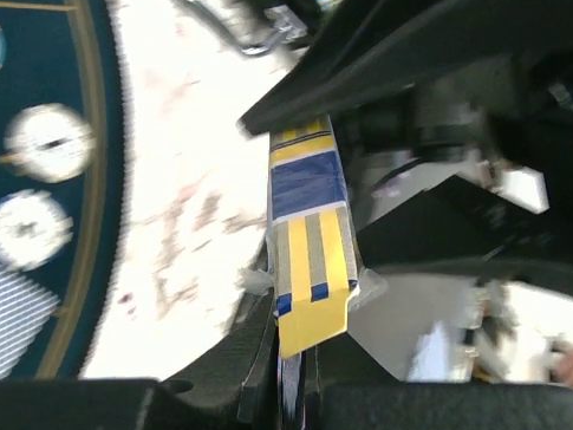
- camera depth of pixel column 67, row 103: 10.4 inches.
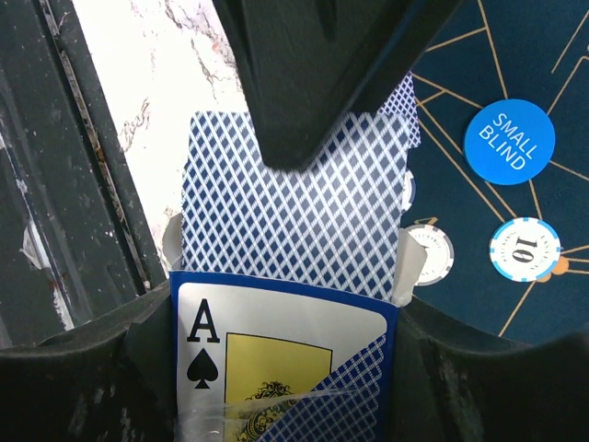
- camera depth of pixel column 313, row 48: 2.9 inches.
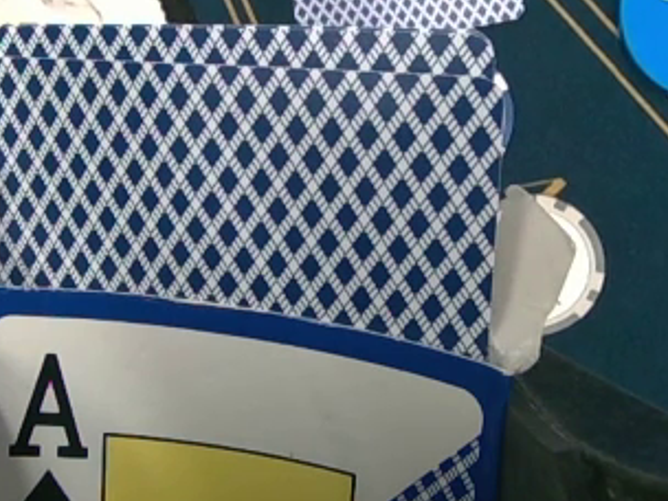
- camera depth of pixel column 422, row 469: 3.9 inches.
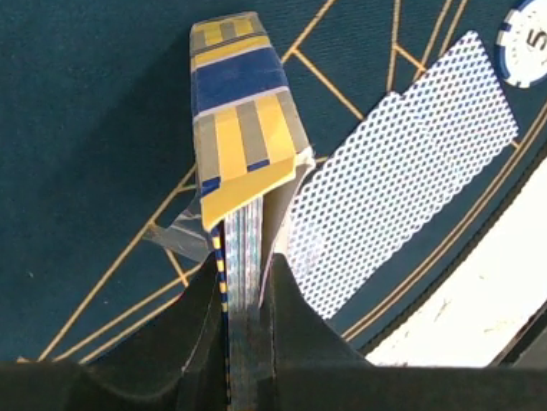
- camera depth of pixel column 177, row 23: 6.5 inches.
